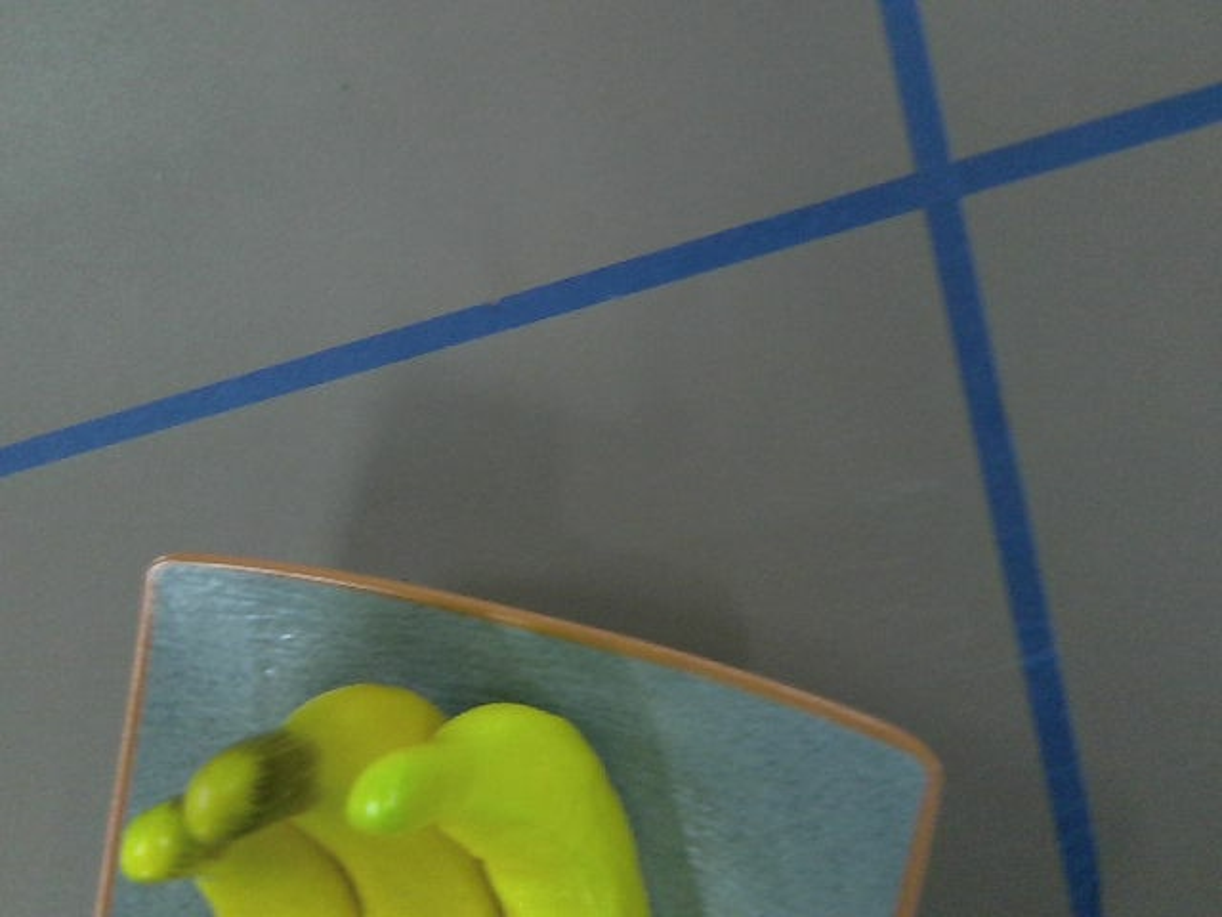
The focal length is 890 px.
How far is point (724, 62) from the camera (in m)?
0.26
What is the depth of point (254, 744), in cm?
19.4
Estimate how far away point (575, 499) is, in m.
0.28
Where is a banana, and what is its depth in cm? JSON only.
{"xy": [506, 778], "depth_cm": 20.2}
